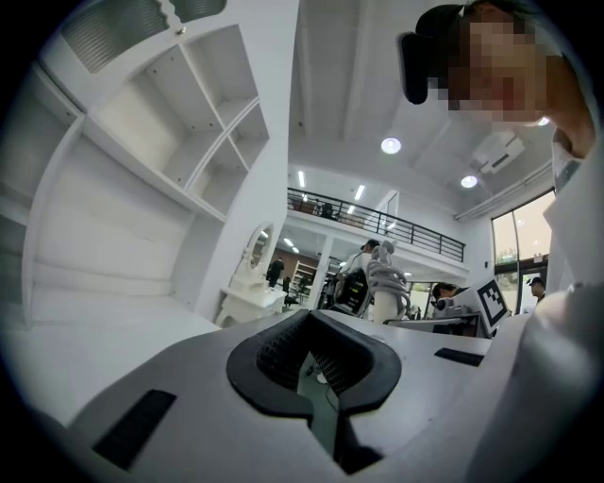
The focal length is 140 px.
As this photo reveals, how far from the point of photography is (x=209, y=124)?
43.2 cm

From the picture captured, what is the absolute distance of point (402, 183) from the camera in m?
4.337

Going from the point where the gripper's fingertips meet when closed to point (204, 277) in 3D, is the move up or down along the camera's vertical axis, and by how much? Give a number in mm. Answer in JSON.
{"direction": "down", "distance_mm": 132}

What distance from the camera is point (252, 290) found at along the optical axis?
58.54 inches

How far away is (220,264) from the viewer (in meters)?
1.081

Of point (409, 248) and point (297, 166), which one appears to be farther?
point (297, 166)

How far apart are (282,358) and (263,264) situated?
79.86 inches

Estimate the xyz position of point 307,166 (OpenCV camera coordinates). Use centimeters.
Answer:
(6.8, -269.0, 478.4)

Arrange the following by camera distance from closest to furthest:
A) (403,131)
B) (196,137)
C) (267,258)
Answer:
1. (196,137)
2. (267,258)
3. (403,131)

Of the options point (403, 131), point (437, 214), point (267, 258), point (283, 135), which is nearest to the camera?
point (283, 135)

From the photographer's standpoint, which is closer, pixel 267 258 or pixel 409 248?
pixel 267 258

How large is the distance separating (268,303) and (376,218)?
13.804 feet

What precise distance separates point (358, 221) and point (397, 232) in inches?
53.32

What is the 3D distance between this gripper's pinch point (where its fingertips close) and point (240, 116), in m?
0.807

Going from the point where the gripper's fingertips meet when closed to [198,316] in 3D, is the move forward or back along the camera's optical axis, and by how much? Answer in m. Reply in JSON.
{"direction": "forward", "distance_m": 0.464}

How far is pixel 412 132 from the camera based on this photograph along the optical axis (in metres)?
3.080

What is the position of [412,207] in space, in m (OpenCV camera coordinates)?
(3.862, -1.237, 4.370)

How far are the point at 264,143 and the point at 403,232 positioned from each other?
4705 mm

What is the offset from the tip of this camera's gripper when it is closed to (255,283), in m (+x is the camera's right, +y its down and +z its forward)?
(-0.575, 0.426, 1.432)

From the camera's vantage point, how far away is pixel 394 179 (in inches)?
172.45

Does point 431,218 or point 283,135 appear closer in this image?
point 283,135

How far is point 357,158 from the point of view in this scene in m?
4.556

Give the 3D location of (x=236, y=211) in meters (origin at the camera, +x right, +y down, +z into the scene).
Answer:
(-0.573, -0.247, 1.113)

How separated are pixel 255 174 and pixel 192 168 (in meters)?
0.867

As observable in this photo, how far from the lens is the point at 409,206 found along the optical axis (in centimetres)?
439.6

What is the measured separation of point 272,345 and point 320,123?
5744mm

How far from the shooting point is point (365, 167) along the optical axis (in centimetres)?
452.0
